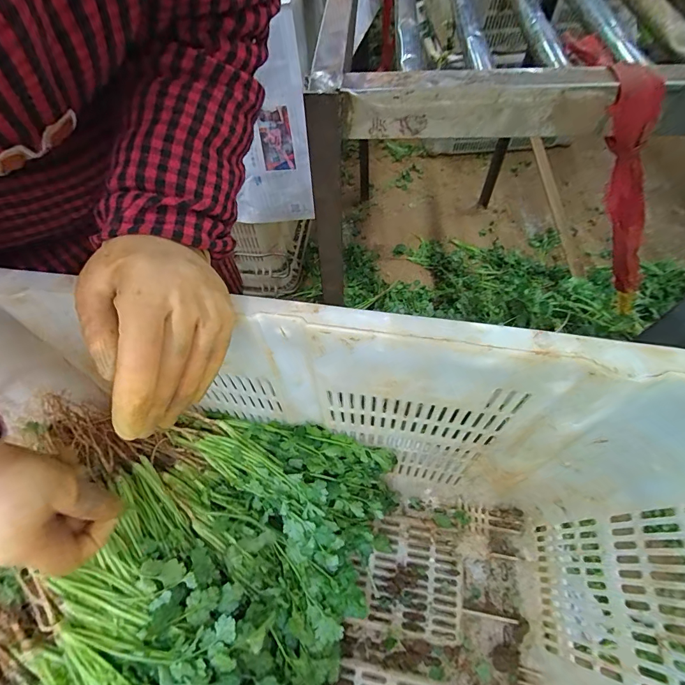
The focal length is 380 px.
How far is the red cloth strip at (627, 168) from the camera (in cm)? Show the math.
Edge pixels: (585, 35), (637, 291)
Physical size ≈ 25.3 cm
Size in pixels = sqrt((637 - 585)^2 + (291 - 35)^2) = 261 px
Distance from the camera = focal length * physical size / size in pixels = 380 * 25.3 / 261 = 36.8 cm
